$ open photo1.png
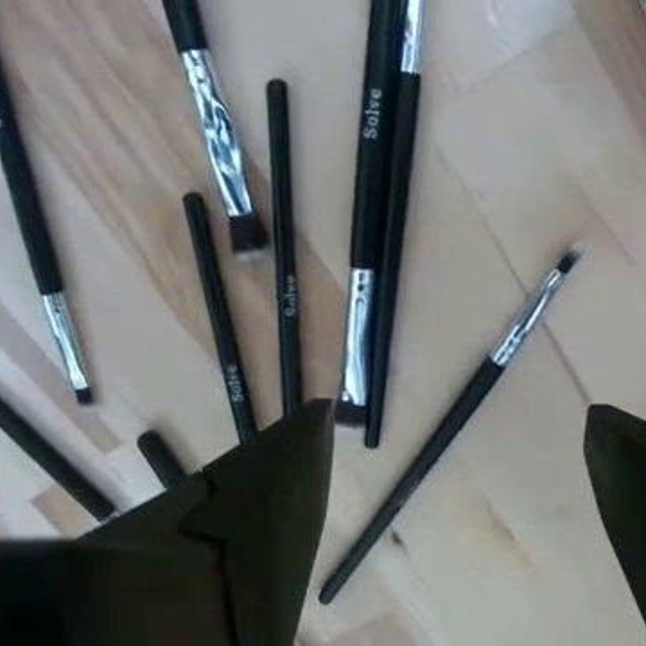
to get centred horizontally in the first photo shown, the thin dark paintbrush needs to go left.
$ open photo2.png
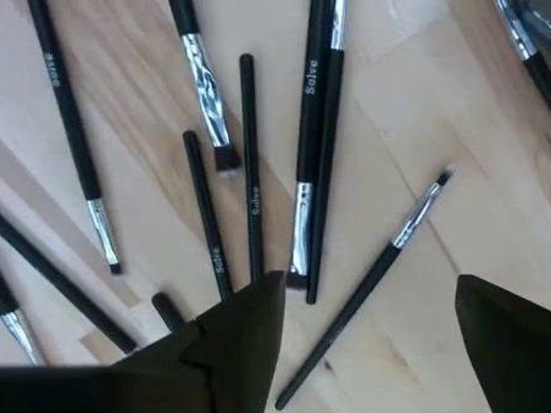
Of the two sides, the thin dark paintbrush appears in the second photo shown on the right.
